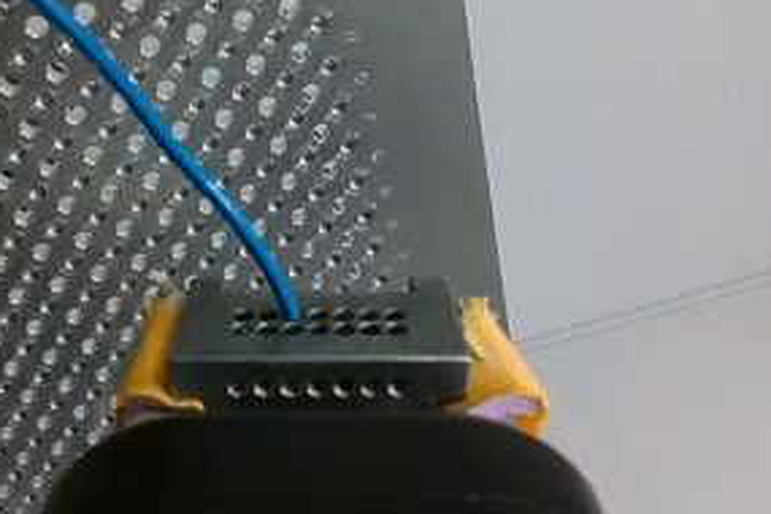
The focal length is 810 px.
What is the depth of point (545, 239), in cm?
62.1
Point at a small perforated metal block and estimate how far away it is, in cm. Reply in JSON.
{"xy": [369, 355], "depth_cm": 10.9}
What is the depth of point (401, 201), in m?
0.393
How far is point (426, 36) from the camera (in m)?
0.352
